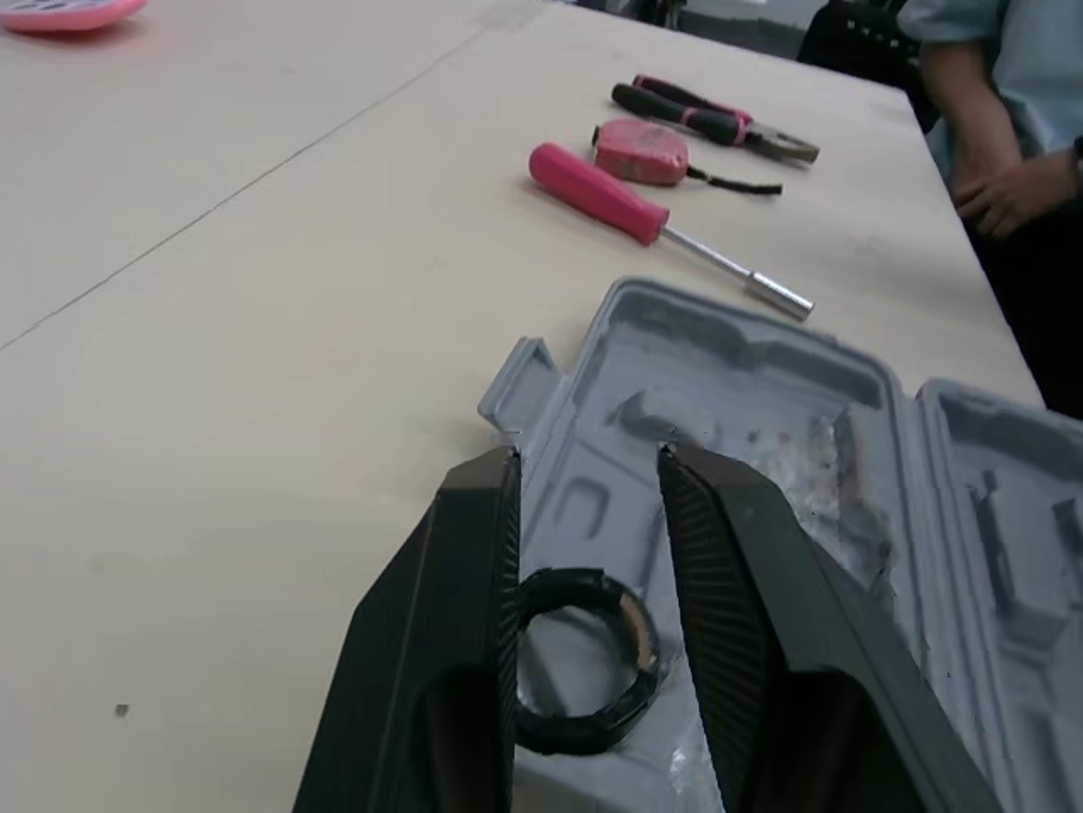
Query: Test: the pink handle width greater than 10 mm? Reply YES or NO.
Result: YES
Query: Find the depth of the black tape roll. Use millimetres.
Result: roughly 177 mm
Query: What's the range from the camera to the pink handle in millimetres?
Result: roughly 369 mm
